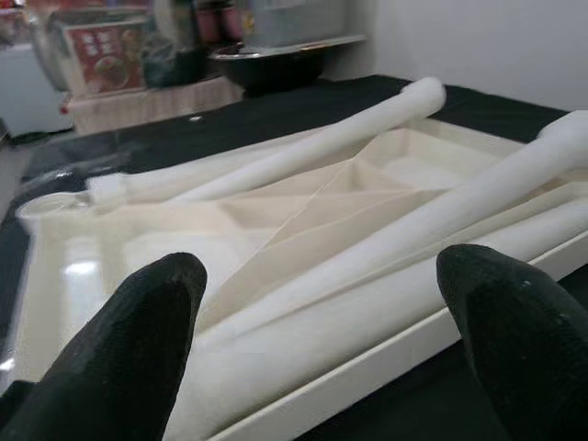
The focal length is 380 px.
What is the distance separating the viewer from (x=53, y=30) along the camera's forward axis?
3.255 feet

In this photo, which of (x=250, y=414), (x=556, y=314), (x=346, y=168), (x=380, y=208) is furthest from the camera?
(x=346, y=168)

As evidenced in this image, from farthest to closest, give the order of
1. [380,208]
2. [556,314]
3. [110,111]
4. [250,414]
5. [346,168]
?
[110,111] > [346,168] > [380,208] > [250,414] > [556,314]

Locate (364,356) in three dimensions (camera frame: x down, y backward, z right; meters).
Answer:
(0.063, -0.170, 0.029)

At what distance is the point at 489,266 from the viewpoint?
8.2cm

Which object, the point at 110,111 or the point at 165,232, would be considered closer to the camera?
the point at 165,232

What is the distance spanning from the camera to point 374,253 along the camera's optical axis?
0.775ft

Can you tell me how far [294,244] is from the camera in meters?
0.240

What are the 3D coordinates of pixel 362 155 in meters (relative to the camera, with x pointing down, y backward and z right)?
(-0.068, -0.405, 0.068)

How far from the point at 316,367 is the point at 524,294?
0.118 metres

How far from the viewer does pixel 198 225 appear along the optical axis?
32.2cm

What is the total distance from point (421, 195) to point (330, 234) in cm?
9.1

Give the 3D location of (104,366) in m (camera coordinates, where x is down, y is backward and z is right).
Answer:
(0.024, -0.060, -0.032)

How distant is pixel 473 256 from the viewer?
0.293 ft

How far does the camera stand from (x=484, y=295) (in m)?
0.080

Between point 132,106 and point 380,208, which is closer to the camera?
point 380,208

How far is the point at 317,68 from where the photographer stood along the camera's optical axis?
36.86 inches

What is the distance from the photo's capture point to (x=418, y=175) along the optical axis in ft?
1.327

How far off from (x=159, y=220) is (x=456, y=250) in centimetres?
28.1

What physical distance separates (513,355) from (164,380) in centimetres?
6.8

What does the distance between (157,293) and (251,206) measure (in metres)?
0.256

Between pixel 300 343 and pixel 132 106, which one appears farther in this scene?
pixel 132 106

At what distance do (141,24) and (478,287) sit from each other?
1182 millimetres
